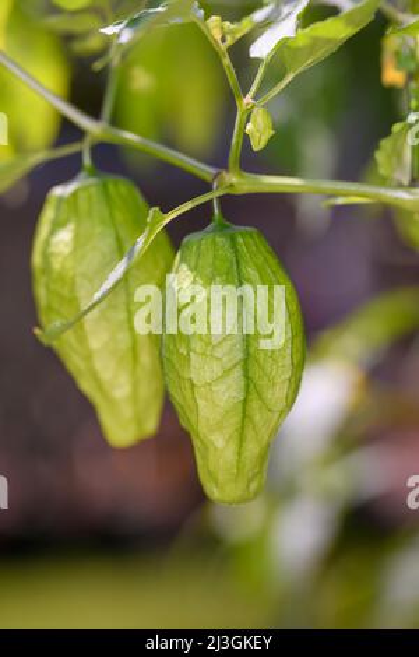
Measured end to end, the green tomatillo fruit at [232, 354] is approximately 0.052 metres.
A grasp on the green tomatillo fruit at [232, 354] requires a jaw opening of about 0.026 metres.
